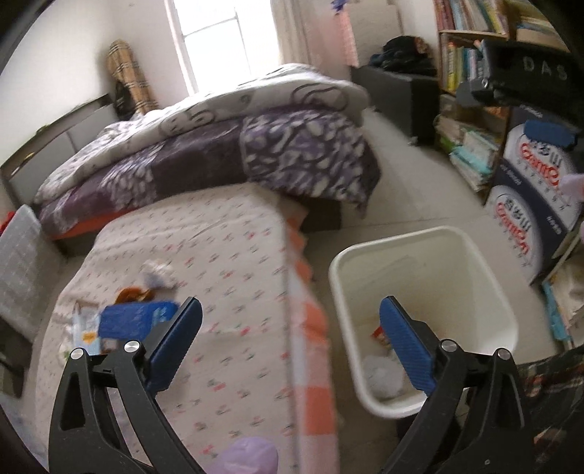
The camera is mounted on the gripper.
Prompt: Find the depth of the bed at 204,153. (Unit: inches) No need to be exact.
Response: 19 in

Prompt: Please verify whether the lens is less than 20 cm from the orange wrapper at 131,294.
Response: nope

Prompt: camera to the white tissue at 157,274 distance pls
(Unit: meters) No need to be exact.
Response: 0.29 m

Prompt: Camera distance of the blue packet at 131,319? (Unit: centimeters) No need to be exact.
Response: 22 cm

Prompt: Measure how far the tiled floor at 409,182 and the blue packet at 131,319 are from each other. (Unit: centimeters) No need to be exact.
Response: 96 cm

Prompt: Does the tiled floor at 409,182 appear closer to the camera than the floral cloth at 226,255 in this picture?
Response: nope

